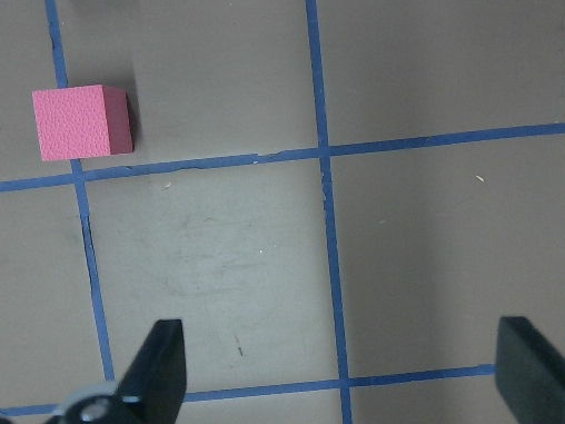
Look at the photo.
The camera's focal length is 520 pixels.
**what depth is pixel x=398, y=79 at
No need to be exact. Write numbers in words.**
Forty-eight centimetres.

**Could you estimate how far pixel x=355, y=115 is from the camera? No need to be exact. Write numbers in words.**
Forty-nine centimetres.

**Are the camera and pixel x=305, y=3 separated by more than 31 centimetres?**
Yes.

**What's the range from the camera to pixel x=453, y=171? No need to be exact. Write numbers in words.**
Forty-nine centimetres.

